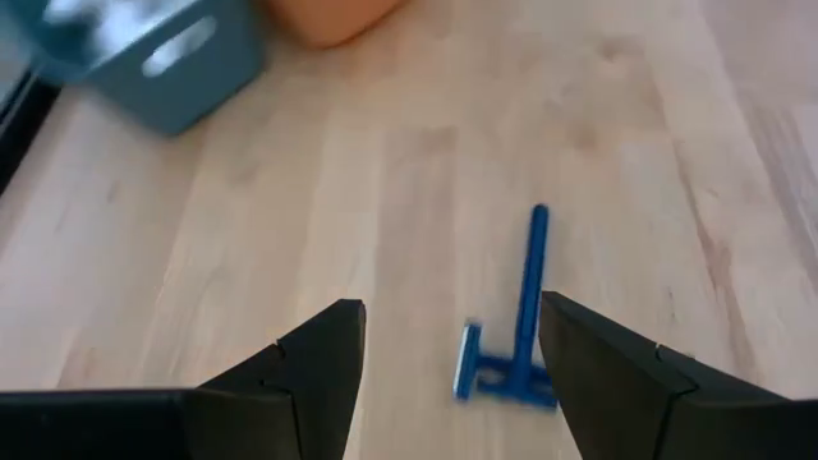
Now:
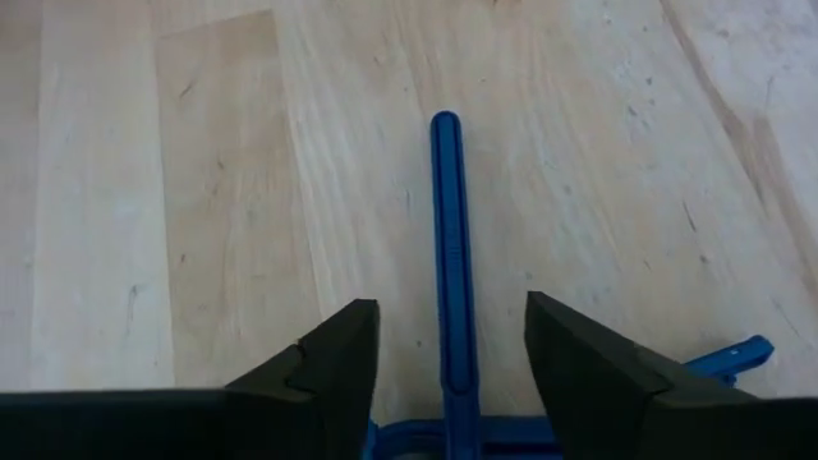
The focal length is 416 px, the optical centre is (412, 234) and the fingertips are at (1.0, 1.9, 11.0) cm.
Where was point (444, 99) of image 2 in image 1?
[542, 197]
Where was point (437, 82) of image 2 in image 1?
[541, 187]
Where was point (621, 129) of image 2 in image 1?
[642, 234]
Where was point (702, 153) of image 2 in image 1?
[685, 256]
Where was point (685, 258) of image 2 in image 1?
[662, 312]
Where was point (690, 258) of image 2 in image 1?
[665, 313]
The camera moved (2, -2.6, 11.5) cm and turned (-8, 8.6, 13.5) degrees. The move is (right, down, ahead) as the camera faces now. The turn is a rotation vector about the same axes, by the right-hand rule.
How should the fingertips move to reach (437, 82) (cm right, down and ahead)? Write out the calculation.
Match in image 1: (541, 187)
Lens distortion: small
Corrected for the turn = (541, 187) rotated by (8, -8.6, -13.5) degrees = (457, 108)
Shift in y = 108 - 82 = 26 px
Pixels from centre = 108 - 234 = -126 px
Depth = (focal length · move down - pixels from centre · move ahead) / shift = (416 · (-2.6) - (-126) · 11.5) / 26 = (-1081.6 - (-1449)) / 26 = 367.4 / 26 = 14.1 cm
Right of the camera = (x - centre x) · depth / focal length = (437 - 412) · 14.1 / 416 = 0.8 cm
Down from the camera = (y - centre y) · depth / focal length = (82 - 234) · 14.1 / 416 = -5.2 cm
Offset = (right, down, depth) - fingertips = (0.8, -5.2, 14.1) - (1.0, 1.9, 11.0) = (-0.2, -7.1, 3.1) cm
Between the fingers? no
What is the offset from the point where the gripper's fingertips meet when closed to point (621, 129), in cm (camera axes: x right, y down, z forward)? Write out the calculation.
Match in image 1: (642, 234)
Lens distortion: small
Corrected for the turn = (642, 234) rotated by (8, -8.6, -13.5) degrees = (557, 134)
Shift in x = 557 - 621 = -64 px
Pixels from centre = 557 - 412 = 145 px
Depth = (focal length · move right - pixels from centre · move ahead) / shift = (416 · 2 - 145 · 11.5) / (-64) = (832 - 1667.5) / (-64) = -835.5 / (-64) = 13.1 cm
Right of the camera ≈ 6.7 cm
Down from the camera ≈ -3.4 cm
Offset = (right, down, depth) - fingertips = (6.7, -3.4, 13.1) - (1.0, 1.9, 11.0) = (5.7, -5.3, 2.1) cm
Between the fingers? no
